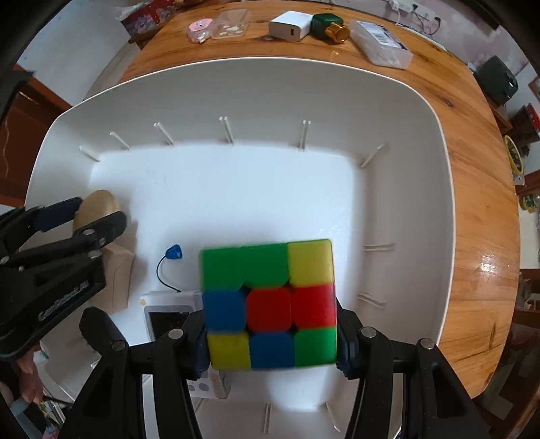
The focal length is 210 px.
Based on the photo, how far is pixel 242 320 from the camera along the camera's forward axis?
0.248ft

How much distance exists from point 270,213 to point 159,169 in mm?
108

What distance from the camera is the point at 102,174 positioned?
16.1 cm

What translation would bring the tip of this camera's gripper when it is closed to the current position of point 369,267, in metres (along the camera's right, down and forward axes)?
(0.068, -0.015, 0.009)

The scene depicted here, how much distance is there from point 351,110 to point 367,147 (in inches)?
1.43

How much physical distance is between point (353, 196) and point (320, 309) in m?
0.105

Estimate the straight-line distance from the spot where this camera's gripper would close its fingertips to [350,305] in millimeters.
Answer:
60

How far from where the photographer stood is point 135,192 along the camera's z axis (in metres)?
0.157

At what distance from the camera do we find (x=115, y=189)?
0.522ft

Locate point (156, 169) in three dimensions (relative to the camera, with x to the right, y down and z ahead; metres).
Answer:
(-0.105, -0.062, 0.158)

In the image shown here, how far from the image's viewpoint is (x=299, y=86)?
91 mm

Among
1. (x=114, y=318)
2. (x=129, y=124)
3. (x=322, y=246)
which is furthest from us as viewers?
(x=114, y=318)

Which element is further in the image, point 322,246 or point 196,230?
point 196,230

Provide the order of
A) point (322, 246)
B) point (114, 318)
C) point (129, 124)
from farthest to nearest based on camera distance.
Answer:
point (114, 318), point (129, 124), point (322, 246)

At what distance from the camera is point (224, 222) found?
15.2 cm

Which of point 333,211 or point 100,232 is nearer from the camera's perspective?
point 100,232

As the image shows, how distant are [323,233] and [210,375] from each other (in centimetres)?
13.2

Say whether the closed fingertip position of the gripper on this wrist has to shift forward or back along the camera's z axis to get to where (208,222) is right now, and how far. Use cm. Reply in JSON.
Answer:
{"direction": "forward", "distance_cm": 2.3}

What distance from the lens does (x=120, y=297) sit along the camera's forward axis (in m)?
0.138

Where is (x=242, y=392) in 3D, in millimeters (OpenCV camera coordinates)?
(-26, 130, 140)

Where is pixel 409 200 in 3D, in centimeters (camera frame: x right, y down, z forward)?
(7.6, -2.2, 9.8)

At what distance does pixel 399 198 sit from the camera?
107mm

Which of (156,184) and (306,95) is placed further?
(156,184)

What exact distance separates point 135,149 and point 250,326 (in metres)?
0.195

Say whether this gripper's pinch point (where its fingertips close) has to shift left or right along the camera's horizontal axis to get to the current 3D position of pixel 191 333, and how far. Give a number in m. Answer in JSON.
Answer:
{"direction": "left", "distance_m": 0.035}

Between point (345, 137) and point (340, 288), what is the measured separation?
10.9 cm

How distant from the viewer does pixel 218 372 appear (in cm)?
12.1
